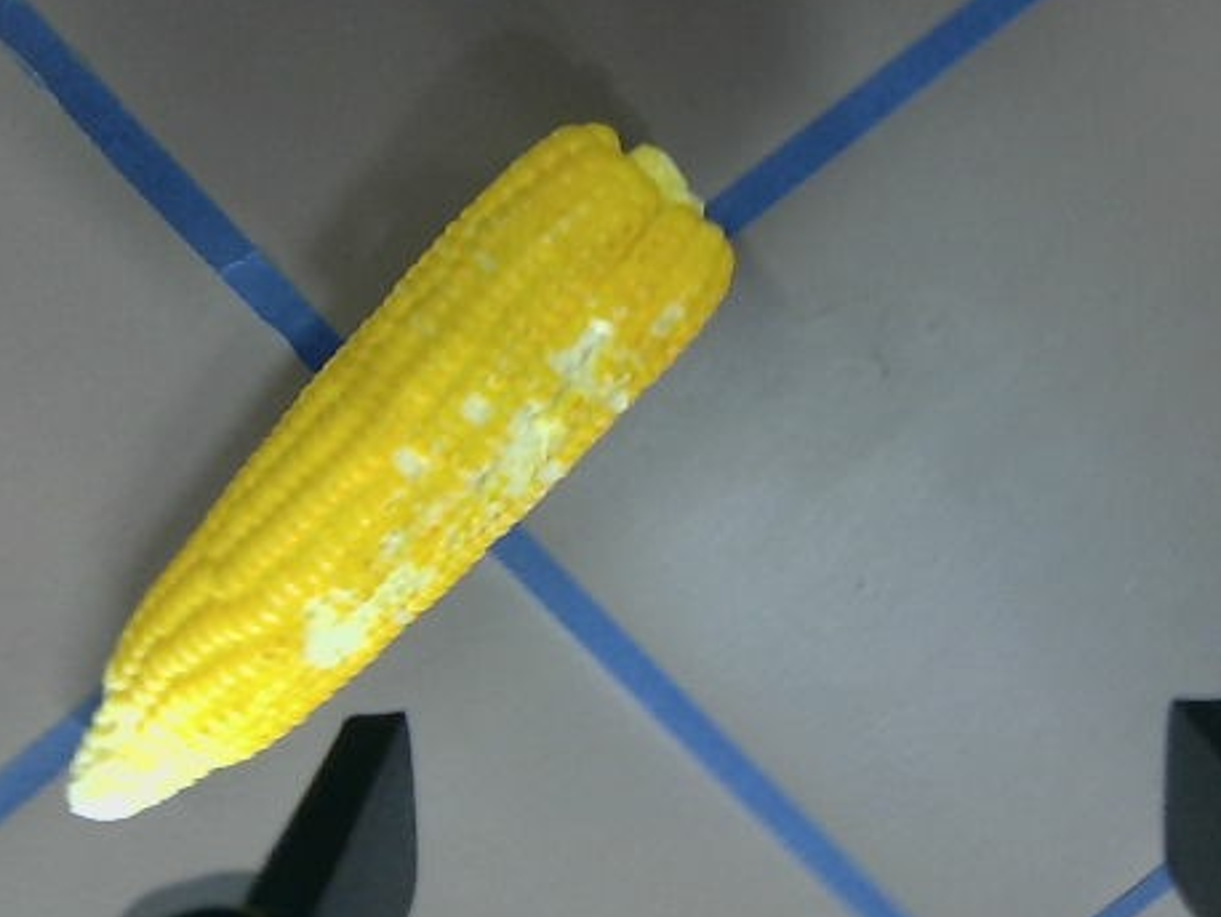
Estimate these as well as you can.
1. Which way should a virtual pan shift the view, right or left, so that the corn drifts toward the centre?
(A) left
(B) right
(A)
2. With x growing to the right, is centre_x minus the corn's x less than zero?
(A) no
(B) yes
(A)
